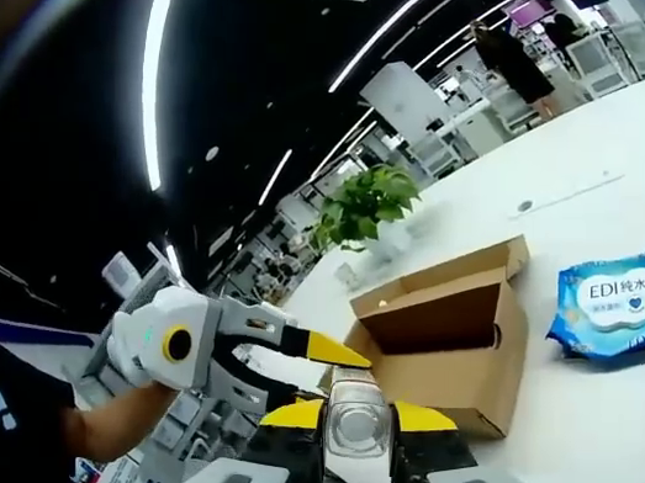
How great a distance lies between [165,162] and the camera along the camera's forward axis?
104.39 inches

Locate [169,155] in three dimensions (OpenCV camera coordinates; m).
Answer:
(-1.850, -1.085, 2.645)

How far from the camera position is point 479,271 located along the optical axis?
404mm

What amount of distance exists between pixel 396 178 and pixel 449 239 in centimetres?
25.8

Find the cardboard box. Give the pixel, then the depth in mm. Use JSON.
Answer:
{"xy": [442, 332], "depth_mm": 345}

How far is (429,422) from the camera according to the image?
0.070 metres

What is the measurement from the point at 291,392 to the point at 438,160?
3.480 m

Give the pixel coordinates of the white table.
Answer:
(641,396)

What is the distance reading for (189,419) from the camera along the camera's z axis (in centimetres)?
169.5

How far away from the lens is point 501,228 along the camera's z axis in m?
0.463

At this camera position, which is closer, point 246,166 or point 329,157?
point 246,166

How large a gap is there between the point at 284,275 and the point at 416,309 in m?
5.732

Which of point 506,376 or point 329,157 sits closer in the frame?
point 506,376

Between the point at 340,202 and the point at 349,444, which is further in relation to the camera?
the point at 340,202

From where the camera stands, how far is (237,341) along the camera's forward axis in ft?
0.645

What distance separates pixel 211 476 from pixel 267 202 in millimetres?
6245

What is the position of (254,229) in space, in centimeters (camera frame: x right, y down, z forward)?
(-162.0, -30.6, 611.0)

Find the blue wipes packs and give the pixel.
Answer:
[616,303]

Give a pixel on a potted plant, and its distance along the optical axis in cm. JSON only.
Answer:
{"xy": [366, 208], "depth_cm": 76.3}

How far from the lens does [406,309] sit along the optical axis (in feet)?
1.213

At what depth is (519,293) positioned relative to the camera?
11.80 inches
